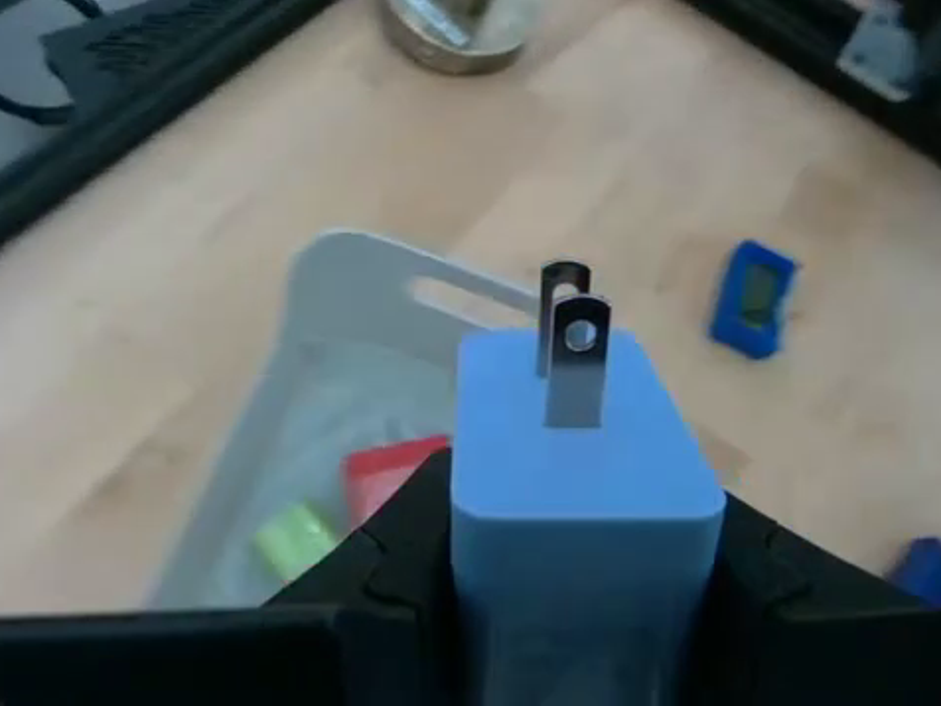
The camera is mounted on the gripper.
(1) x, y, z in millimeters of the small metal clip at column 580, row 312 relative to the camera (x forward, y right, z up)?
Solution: [75, 11, 5]
